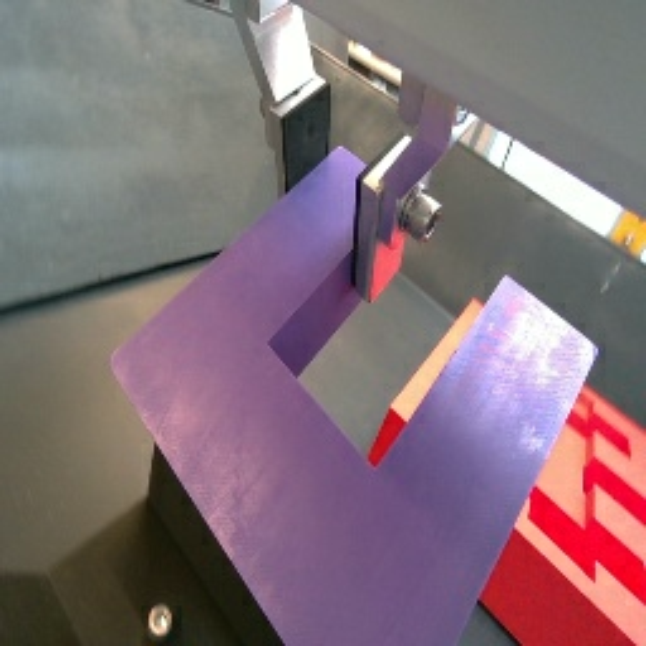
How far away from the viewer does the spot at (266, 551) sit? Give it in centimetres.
Roughly 8.7 cm.

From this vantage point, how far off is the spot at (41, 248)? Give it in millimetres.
It's 277 mm away.

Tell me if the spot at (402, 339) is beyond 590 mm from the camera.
No

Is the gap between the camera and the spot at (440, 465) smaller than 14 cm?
Yes

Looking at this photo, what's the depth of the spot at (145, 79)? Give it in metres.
It's roughly 0.364 m from the lens.

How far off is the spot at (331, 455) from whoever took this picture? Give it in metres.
0.097 m, roughly.

